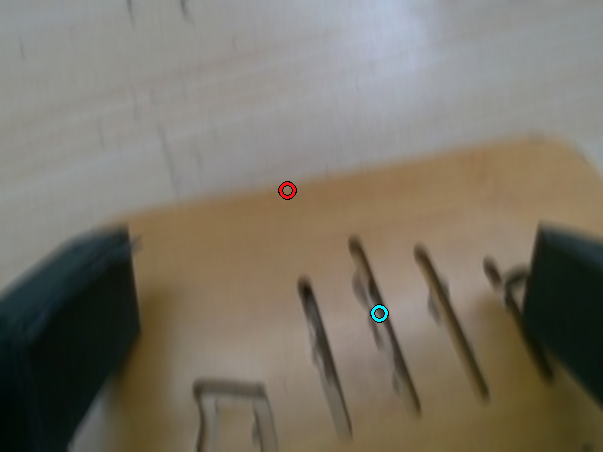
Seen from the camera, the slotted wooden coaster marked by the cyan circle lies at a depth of 102 millimetres.
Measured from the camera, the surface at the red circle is 118 millimetres away.
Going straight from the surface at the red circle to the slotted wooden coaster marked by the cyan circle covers 41 millimetres.
